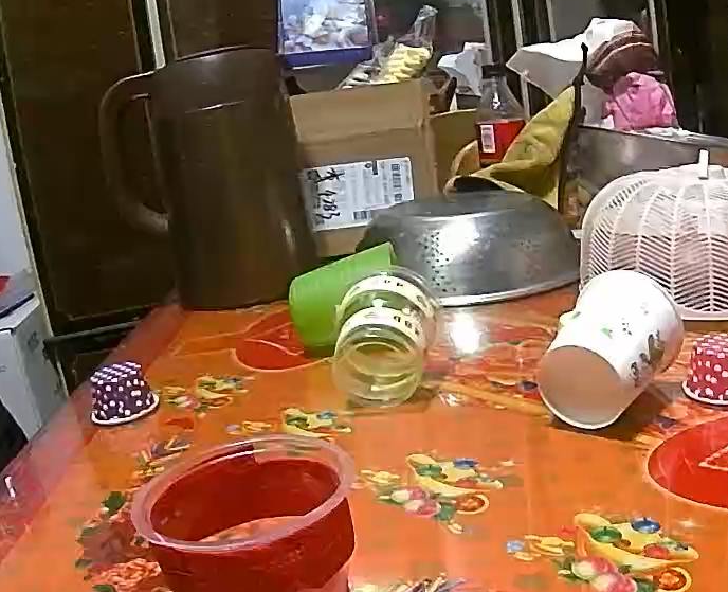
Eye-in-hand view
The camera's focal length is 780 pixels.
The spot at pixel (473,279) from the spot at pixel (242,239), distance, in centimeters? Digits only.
23
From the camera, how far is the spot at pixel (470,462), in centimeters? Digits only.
40
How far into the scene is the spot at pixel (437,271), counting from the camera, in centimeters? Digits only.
69
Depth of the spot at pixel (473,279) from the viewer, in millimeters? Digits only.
682
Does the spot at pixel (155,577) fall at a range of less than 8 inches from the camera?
Nope.
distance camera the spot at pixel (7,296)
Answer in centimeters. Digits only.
149
